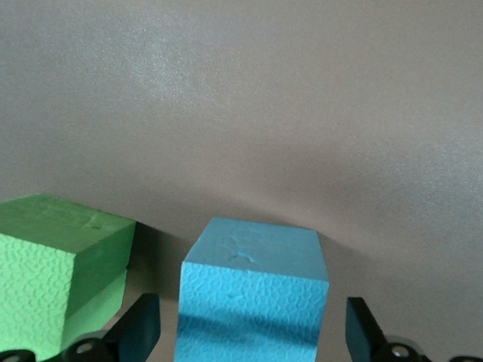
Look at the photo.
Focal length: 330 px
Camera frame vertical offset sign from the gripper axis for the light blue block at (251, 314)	up
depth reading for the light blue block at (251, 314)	5.2 inches
